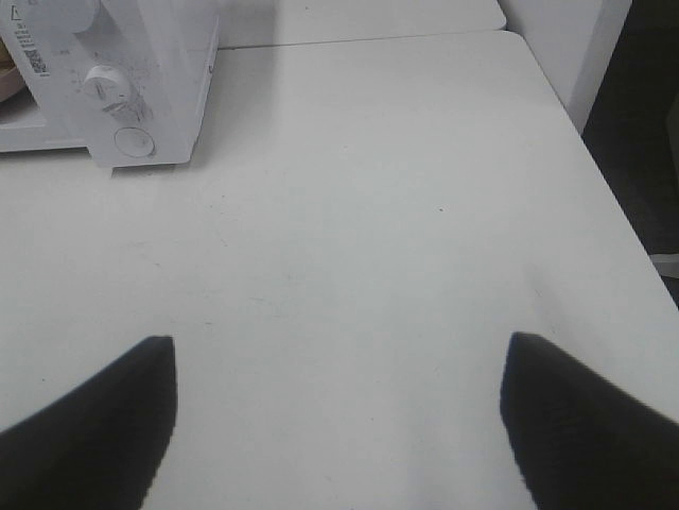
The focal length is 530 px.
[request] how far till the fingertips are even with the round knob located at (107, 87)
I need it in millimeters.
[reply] around 359 mm
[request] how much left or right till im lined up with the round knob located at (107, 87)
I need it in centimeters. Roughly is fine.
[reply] left: 18 cm
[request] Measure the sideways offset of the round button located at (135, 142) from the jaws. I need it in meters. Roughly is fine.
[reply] left: 0.19 m
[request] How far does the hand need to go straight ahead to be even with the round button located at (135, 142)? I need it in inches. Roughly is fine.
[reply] around 16 in
